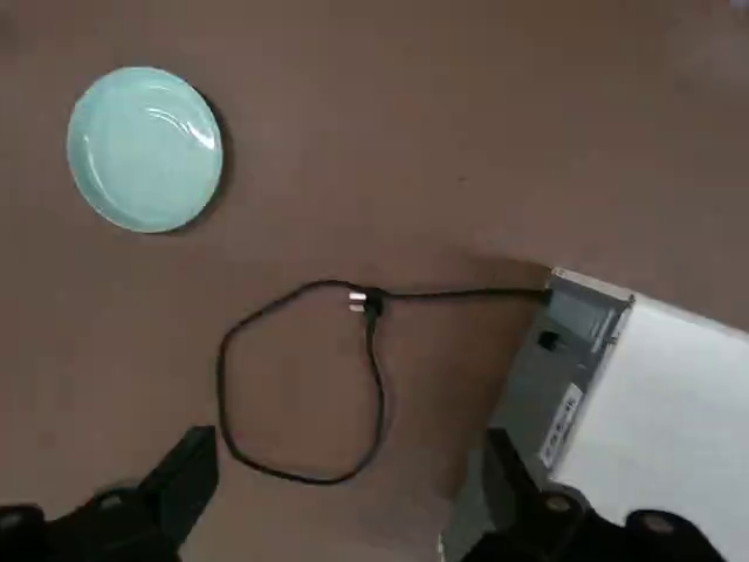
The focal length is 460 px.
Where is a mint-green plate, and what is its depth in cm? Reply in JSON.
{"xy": [144, 135], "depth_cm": 50.6}
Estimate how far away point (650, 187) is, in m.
0.498
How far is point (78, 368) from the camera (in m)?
0.560
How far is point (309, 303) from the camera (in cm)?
53.7
